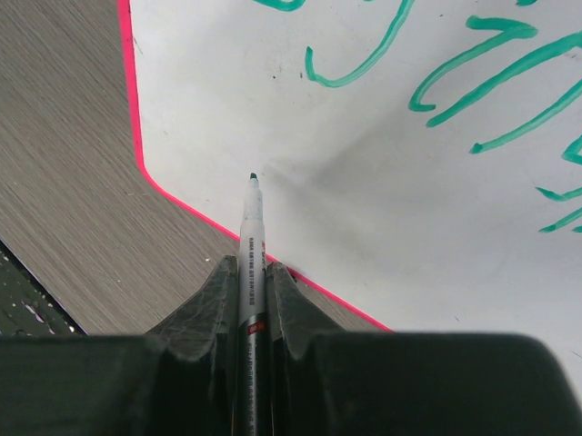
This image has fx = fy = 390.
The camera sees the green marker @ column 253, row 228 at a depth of 15.0 centimeters.
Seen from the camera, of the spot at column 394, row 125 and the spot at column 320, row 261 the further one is the spot at column 320, row 261.
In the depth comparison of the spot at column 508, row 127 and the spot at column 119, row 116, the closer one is the spot at column 508, row 127.
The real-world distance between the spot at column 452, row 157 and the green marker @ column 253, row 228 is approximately 7.7 centimeters.
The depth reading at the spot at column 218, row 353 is 7.8 centimeters.
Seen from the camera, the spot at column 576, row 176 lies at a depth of 13.1 centimeters.
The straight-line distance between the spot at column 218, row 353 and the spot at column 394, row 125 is 10.5 centimeters.
